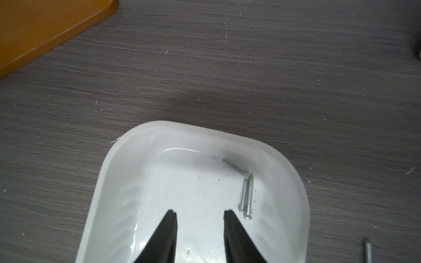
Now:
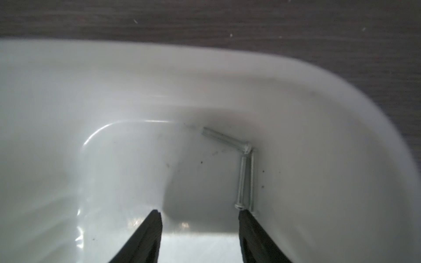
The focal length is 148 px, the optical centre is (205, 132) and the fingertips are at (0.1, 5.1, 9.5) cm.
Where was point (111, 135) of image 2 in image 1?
[170, 155]
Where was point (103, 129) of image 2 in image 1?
[166, 150]
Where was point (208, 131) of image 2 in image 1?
[225, 162]
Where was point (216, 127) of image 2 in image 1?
[230, 160]
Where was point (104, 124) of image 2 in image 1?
[168, 148]
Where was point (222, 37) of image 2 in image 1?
[244, 113]
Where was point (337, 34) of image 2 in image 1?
[309, 120]
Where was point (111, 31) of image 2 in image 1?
[185, 102]
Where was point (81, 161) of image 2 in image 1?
[150, 167]
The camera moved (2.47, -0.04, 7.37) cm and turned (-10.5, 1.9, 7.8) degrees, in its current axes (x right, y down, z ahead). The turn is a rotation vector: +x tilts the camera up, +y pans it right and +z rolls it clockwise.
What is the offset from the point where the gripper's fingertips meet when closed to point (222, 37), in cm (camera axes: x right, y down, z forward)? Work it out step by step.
Match in image 1: (244, 113)
Lens distortion: small, but non-square pixels can throw off triangulation
Estimated depth ~ 9.9 cm
Right of the camera ~ 1.1 cm
Down from the camera ~ -5.9 cm
Offset = (right, down, depth) - fingertips = (1.1, -5.9, 9.9) - (0.1, 5.1, 9.5) = (1.0, -11.0, 0.4) cm
Between the fingers? no
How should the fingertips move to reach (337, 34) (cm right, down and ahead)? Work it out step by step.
Match in image 1: (309, 120)
Lens distortion: small, but non-square pixels can throw off triangulation
Estimated depth ~ 9.9 cm
Right of the camera ~ 8.9 cm
Down from the camera ~ -6.2 cm
Offset = (right, down, depth) - fingertips = (8.9, -6.2, 9.9) - (0.1, 5.1, 9.5) = (8.8, -11.3, 0.4) cm
Between the fingers? no
